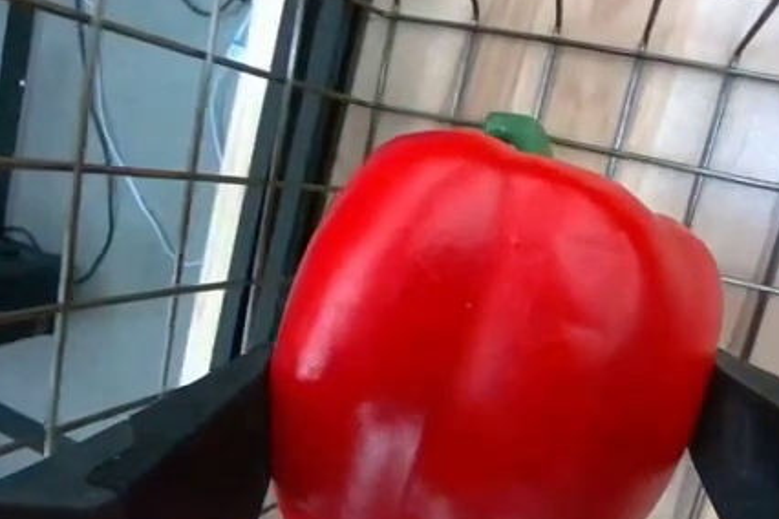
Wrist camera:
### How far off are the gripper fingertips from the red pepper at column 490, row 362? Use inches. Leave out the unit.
1.1

